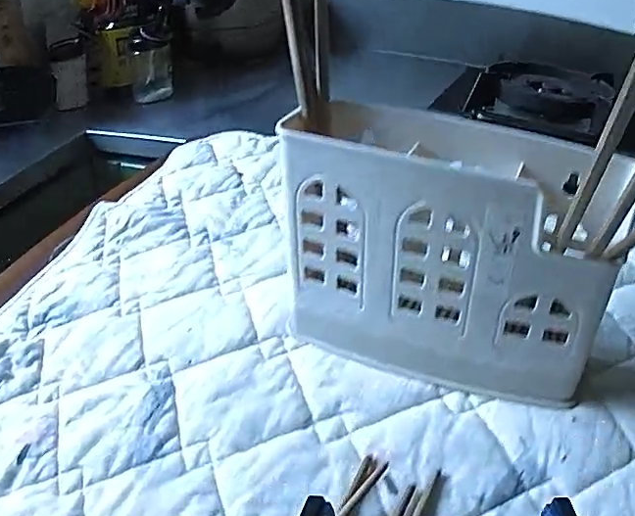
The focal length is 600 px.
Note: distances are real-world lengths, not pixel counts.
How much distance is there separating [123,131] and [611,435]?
717 mm

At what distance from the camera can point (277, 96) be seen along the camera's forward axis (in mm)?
879

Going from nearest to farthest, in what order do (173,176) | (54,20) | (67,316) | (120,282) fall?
(67,316) < (120,282) < (173,176) < (54,20)

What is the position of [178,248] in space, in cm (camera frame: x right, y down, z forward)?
(-11.5, -1.0, 49.2)

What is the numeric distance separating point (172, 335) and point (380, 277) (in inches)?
6.07

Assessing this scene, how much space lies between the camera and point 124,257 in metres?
0.490

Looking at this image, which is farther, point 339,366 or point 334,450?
point 339,366

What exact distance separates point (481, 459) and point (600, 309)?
104mm

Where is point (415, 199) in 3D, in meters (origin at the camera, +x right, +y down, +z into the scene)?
(0.047, -0.029, 0.296)

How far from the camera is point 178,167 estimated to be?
62.4cm

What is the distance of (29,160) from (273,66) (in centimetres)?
44.0

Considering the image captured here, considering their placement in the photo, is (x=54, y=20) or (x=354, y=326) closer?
(x=354, y=326)

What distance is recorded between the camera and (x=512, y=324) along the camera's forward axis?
1.028ft

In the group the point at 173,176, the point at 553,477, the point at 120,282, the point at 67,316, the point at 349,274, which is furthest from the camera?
the point at 173,176

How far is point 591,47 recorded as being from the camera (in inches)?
36.32

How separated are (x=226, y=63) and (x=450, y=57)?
39.6 centimetres

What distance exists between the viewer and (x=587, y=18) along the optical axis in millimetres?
922

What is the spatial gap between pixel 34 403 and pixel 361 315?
21.9cm

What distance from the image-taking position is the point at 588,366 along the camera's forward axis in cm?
35.9

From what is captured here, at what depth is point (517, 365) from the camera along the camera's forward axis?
32.6 centimetres

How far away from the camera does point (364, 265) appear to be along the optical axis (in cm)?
33.5

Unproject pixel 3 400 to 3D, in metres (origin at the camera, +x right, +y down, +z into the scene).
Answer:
(-0.214, 0.084, 0.357)
